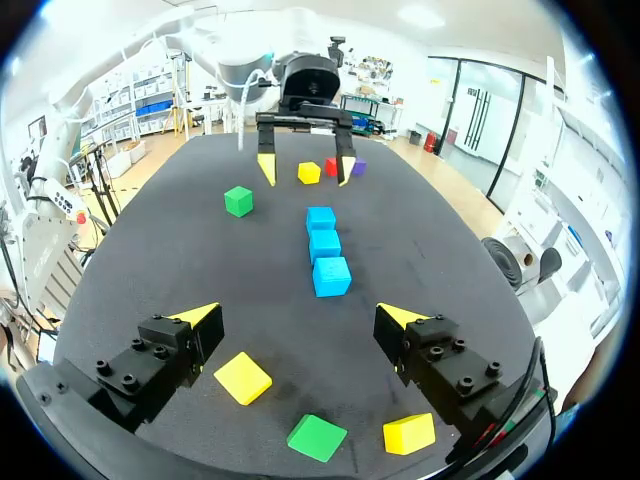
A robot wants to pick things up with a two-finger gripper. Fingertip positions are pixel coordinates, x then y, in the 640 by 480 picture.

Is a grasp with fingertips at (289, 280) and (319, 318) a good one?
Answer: No

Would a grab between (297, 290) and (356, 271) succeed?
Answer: Yes

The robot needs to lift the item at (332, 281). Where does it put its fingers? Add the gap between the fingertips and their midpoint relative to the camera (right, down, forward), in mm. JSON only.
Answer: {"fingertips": [[304, 283], [352, 280]], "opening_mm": 53, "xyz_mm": [24, 52, 216]}

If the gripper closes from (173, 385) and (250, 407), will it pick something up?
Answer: No

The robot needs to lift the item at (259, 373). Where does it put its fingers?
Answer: [[225, 359], [271, 404]]

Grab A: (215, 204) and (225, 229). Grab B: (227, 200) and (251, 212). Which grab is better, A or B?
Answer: B

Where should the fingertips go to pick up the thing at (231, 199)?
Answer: [[221, 218], [256, 196]]

